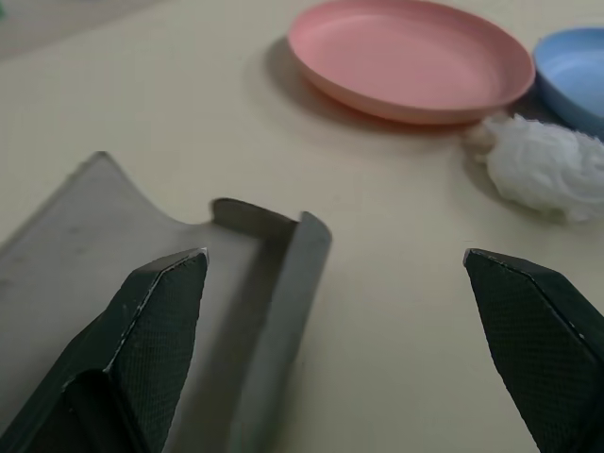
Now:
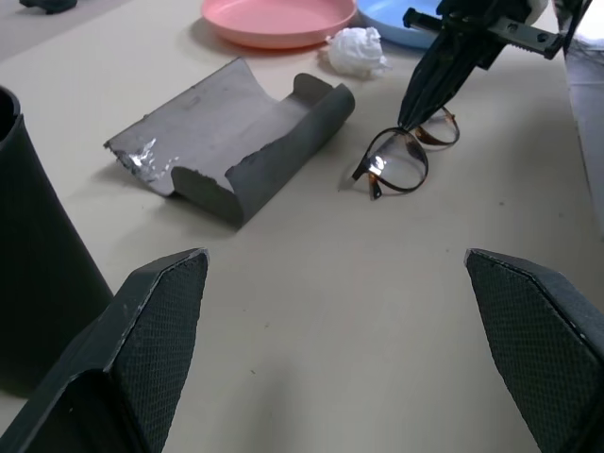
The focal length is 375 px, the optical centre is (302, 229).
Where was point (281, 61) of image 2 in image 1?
[402, 148]
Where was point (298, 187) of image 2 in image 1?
out of view
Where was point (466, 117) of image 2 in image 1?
out of view
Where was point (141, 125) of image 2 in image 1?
hidden
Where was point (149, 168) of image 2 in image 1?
hidden
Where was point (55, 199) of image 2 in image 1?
out of view
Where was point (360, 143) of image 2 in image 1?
hidden
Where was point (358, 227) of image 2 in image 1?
out of view
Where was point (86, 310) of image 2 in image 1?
out of view
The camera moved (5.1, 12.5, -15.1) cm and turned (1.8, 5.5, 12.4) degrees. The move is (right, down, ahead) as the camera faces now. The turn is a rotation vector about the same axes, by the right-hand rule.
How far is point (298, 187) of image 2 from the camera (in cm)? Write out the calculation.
Same point in image 1: out of view, so can't triangulate
Depth by eye ≈ 25.9 cm
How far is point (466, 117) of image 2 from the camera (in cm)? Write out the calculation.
Same point in image 1: out of view, so can't triangulate
Depth by eye ≈ 31.4 cm
